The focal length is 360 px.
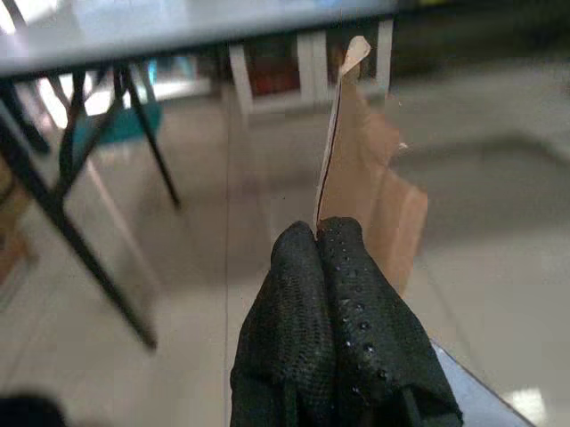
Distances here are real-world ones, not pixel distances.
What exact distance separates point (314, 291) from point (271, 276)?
13mm

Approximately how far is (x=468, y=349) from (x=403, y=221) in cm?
76.9

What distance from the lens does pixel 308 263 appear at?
0.237ft

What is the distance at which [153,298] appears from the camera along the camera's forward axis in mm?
972

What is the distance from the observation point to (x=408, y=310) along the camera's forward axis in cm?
6.4

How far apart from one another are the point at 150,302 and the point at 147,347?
0.466 ft

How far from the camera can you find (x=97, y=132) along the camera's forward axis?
0.804 meters

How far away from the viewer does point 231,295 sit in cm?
95.6

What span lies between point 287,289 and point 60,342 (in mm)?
1064

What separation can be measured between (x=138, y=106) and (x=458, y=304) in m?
1.002

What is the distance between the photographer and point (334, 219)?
94mm

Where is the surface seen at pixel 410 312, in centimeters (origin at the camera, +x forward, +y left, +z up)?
(6.3, -2.2, -1.7)

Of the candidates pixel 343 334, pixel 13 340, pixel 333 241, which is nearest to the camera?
pixel 343 334

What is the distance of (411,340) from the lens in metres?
0.058

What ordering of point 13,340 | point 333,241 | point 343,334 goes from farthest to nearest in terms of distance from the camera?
point 13,340 > point 333,241 > point 343,334

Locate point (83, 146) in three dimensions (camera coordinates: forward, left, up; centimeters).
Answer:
(74.5, 42.2, 14.1)

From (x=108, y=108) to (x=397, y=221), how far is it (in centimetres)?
91.3

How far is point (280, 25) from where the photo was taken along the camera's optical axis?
399 millimetres

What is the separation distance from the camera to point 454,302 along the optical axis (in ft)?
2.857

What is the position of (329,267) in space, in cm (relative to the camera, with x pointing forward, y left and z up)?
(7.1, -0.8, -1.0)

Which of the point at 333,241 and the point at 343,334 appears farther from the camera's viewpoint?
the point at 333,241

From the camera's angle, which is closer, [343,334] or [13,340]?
[343,334]
